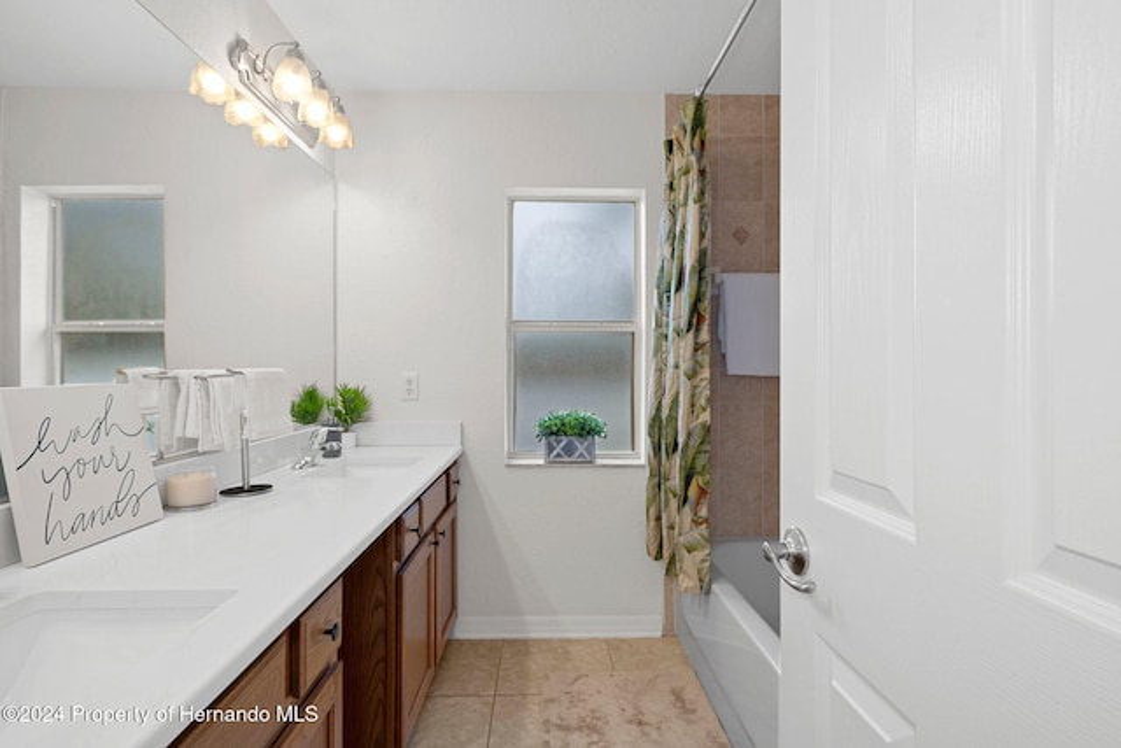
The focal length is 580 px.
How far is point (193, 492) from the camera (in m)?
1.441
